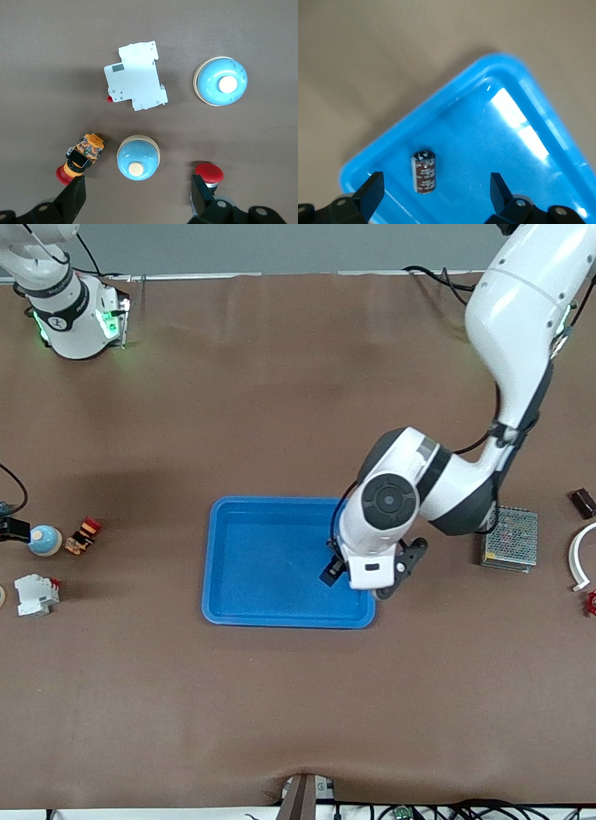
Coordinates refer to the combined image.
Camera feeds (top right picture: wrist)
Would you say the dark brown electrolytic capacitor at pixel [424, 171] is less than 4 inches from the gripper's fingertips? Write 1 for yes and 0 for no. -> 1
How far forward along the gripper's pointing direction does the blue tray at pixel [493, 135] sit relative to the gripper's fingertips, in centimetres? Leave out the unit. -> 6
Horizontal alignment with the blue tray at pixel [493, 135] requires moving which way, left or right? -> right
